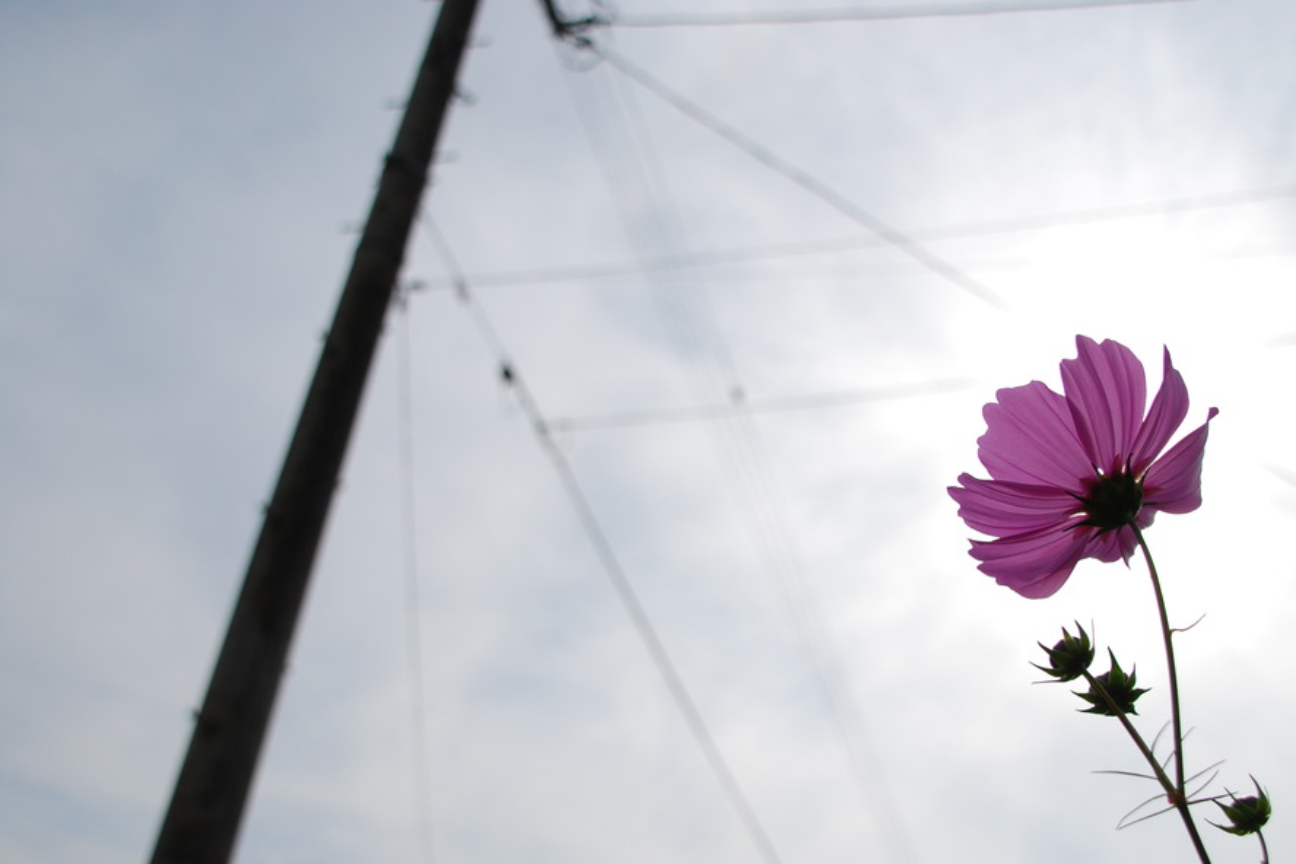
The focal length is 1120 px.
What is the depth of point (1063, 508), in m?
0.304
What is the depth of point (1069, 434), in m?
0.298
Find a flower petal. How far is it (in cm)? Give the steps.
Position in the image: (1105, 399)
Edge pixels: (1101, 345), (1111, 472)
Apparent span = sqrt((1111 - 1101)**2 + (472 - 345)**2) = 127 px
True span ~ 3.3 cm
Distance = focal length * true span / apparent span = 1120 * 3.3 / 127 = 29.1 cm
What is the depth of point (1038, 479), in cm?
30.2
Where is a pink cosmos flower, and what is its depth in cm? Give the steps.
Position in the image: (1077, 467)
Edge pixels: (982, 561), (1179, 375)
Apparent span = sqrt((1179 - 982)**2 + (561 - 375)**2) = 271 px
True span ~ 7.2 cm
Distance = focal length * true span / apparent span = 1120 * 7.2 / 271 = 29.8 cm
